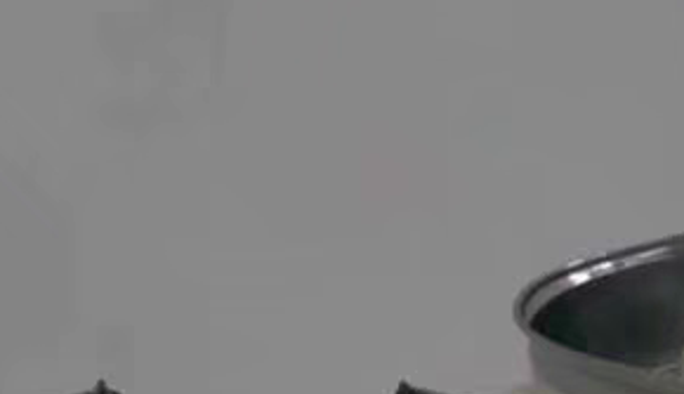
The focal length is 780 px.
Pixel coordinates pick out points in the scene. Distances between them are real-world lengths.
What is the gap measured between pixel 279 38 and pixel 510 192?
238 millimetres

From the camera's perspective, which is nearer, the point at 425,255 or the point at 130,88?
the point at 130,88

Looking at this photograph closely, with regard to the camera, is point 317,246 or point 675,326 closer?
point 675,326

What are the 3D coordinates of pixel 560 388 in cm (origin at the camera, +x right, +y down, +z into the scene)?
(8.3, 7.4, 31.6)

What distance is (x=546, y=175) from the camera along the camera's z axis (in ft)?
2.310

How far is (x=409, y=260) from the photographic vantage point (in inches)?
27.08

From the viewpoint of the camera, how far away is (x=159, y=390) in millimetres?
653

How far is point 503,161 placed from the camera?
0.696 m

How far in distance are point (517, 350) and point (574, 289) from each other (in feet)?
1.056

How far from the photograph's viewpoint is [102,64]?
2.031 feet

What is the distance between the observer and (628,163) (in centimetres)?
71.6

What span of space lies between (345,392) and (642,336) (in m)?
0.315

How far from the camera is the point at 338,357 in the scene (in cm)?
68.4

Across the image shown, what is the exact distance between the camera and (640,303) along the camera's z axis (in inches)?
17.08

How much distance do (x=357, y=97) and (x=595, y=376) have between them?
406 millimetres

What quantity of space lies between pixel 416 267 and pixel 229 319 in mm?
167

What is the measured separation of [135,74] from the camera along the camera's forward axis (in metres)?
0.625

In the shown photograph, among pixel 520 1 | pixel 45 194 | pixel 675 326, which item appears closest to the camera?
pixel 675 326

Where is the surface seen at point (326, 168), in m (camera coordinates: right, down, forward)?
(-0.016, -0.024, 0.666)

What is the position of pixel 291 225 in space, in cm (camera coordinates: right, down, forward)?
(-4.6, 2.4, 66.4)

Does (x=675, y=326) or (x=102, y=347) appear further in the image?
(x=102, y=347)

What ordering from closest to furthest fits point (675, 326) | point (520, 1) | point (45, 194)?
1. point (675, 326)
2. point (45, 194)
3. point (520, 1)

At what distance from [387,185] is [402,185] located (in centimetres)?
1.2
